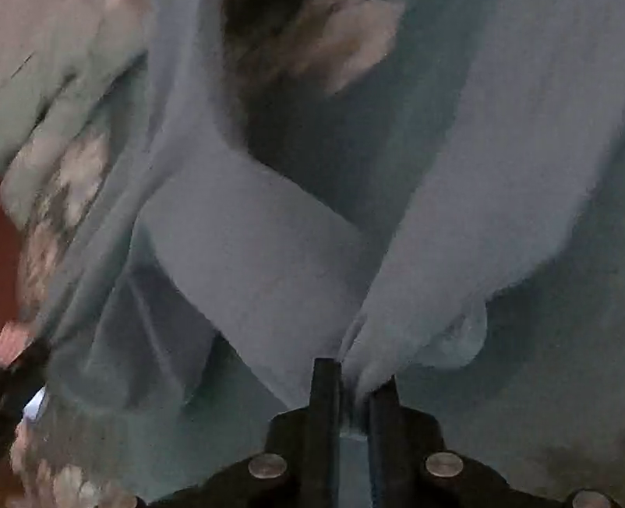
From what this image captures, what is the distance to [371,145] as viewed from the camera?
28.3 cm

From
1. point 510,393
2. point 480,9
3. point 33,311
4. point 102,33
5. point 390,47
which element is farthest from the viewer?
point 33,311

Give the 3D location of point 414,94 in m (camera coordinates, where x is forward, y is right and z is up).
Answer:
(0.264, 0.058, 0.092)

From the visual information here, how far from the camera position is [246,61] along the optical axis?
1.272 feet

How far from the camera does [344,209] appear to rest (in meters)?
0.292

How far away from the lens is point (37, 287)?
2.388 feet

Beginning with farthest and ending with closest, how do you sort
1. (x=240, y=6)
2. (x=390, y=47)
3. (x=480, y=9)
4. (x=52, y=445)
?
1. (x=52, y=445)
2. (x=240, y=6)
3. (x=390, y=47)
4. (x=480, y=9)

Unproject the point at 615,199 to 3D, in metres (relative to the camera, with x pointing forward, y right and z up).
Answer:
(0.180, 0.132, 0.024)

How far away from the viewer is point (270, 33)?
1.213 feet

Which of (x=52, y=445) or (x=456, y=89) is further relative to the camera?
(x=52, y=445)

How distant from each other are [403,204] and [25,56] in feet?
2.014

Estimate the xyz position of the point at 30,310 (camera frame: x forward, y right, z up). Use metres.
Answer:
(0.756, -0.509, -0.102)

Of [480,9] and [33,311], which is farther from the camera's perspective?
[33,311]

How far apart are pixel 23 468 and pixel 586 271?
94.8 centimetres

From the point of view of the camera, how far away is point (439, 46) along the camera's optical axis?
254 mm

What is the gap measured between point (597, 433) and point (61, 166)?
0.790m

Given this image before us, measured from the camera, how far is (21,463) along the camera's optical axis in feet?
2.399

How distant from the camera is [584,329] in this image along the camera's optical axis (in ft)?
0.606

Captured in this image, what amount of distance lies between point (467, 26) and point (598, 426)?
0.721 feet

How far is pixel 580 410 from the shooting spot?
18.0cm

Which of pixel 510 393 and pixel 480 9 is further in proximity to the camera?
pixel 480 9

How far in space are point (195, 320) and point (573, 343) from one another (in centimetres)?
22.8
